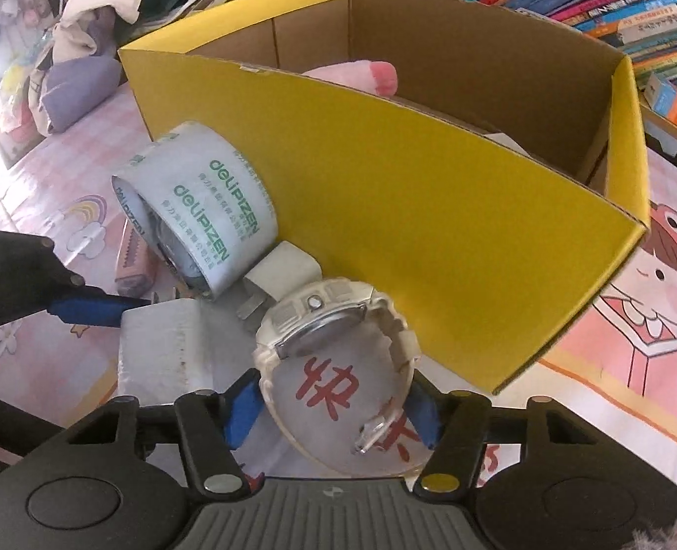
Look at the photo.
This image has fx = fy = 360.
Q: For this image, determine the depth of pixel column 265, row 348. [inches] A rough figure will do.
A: 5 inches
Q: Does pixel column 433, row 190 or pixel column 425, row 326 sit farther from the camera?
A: pixel column 425, row 326
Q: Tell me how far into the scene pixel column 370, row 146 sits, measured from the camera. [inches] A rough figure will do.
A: 4 inches
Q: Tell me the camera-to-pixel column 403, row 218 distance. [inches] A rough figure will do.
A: 5 inches
